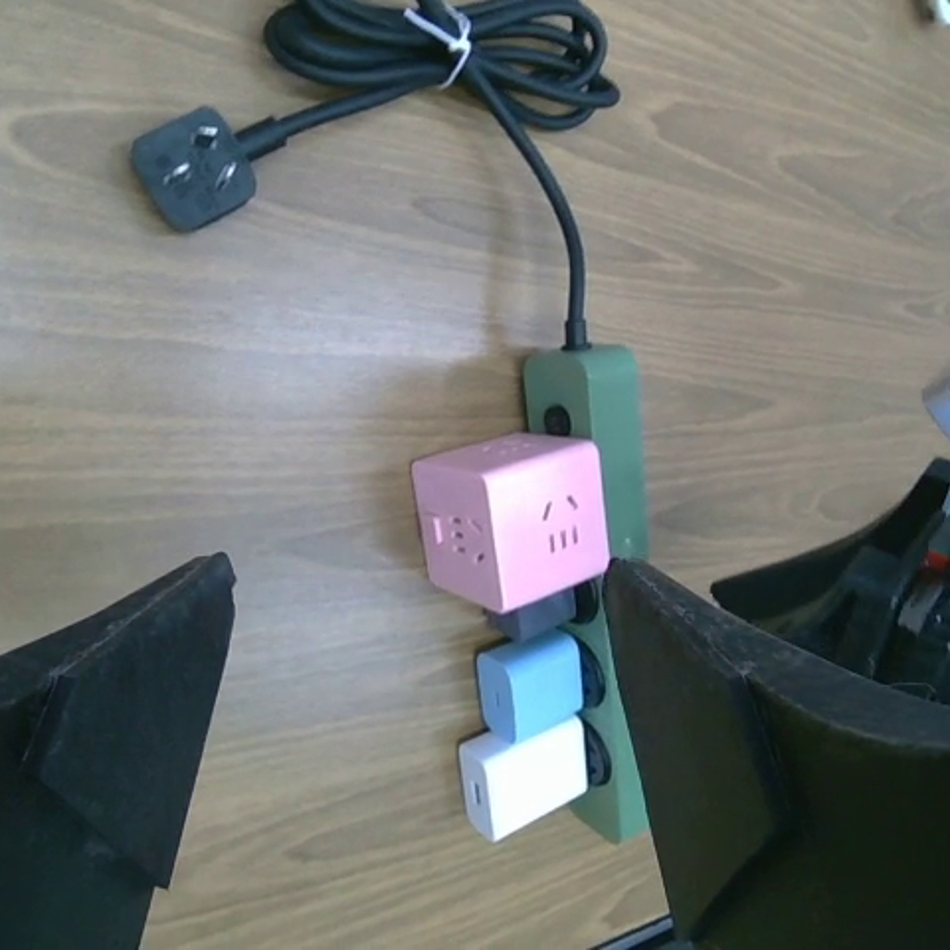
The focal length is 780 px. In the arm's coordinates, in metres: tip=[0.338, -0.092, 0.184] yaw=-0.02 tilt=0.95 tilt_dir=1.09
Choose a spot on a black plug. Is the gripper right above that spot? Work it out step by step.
Black plug: pixel (194, 167)
Where the gripper would land: (192, 501)
Gap right in the image: about -0.002 m
Gap up in the image: about 0.117 m
Image right, in the arm's axes = (cos(yaw), sin(yaw)) = (cos(-0.02), sin(-0.02)) = (1.000, -0.020)
Image up, in the arm's axes = (-sin(yaw), cos(yaw)) = (0.020, 1.000)
Move = gap right * image right + gap up * image up = -0.002 * (1.000, -0.020) + 0.117 * (0.020, 1.000) = (0.000, 0.117) m
Target = tip + move = (0.338, -0.092) + (0.000, 0.117) = (0.338, 0.025) m
Length of the move = sqrt(0.000^2 + 0.117^2) = 0.117 m
Lined up (within 0.02 m)? 0.117 >= 0.02, so no
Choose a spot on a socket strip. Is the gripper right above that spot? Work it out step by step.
Socket strip: pixel (582, 390)
Where the gripper would land: (192, 501)
Gap right in the image: about 0.154 m
Gap up in the image: about 0.042 m
Image right, in the arm's axes = (cos(yaw), sin(yaw)) = (cos(-0.02), sin(-0.02)) = (1.000, -0.020)
Image up, in the arm's axes = (-sin(yaw), cos(yaw)) = (0.020, 1.000)
Move = gap right * image right + gap up * image up = 0.154 * (1.000, -0.020) + 0.042 * (0.020, 1.000) = (0.155, 0.039) m
Target = tip + move = (0.338, -0.092) + (0.155, 0.039) = (0.493, -0.053) m
Length of the move = sqrt(0.155^2 + 0.039^2) = 0.160 m
Lined up (within 0.02 m)? 0.160 >= 0.02, so no
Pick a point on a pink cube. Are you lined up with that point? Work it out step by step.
Pink cube: pixel (511, 509)
Where the gripper would land: (192, 501)
Gap right in the image: about 0.108 m
Gap up in the image: about -0.005 m
Image right, in the arm's axes = (cos(yaw), sin(yaw)) = (cos(-0.02), sin(-0.02)) = (1.000, -0.020)
Image up, in the arm's axes = (-sin(yaw), cos(yaw)) = (0.020, 1.000)
Move = gap right * image right + gap up * image up = 0.108 * (1.000, -0.020) + (-0.005) * (0.020, 1.000) = (0.108, -0.007) m
Target = tip + move = (0.338, -0.092) + (0.108, -0.007) = (0.446, -0.099) m
Length of the move = sqrt(0.108^2 + (-0.007)^2) = 0.108 m
Lined up (within 0.02 m)? 0.108 >= 0.02, so no
